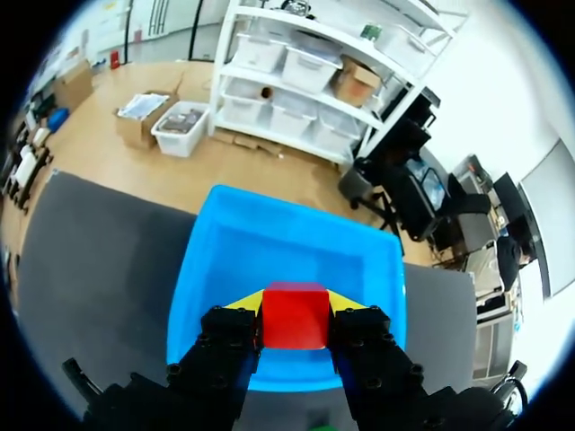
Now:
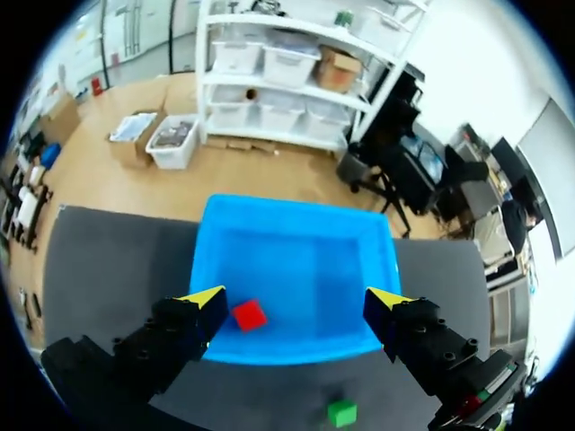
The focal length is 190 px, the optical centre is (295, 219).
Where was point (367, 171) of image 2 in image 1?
[369, 189]
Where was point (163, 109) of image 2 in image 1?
[176, 94]
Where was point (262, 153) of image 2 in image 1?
[267, 154]
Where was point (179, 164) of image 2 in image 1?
[182, 152]
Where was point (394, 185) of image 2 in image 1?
[394, 207]
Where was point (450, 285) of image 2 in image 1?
[443, 314]
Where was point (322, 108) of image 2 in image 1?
[334, 118]
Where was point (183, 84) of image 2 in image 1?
[200, 72]
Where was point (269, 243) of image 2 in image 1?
[269, 248]
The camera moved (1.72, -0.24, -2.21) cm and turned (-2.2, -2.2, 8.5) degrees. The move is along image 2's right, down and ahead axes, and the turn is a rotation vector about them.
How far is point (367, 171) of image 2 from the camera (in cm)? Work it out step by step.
In image 1: (369, 189)
Lens distortion: small
Without the rotation = (369, 189) rotated by (2.2, 2.2, -8.5) degrees = (372, 170)
Disparity in x = 372 - 367 = 5 px, too small to triangulate
Depth ≈ 121.6 cm
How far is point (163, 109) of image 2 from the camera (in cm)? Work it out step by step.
In image 1: (176, 94)
Lens distortion: too large to triangulate
Depth ≈ 99.0 cm
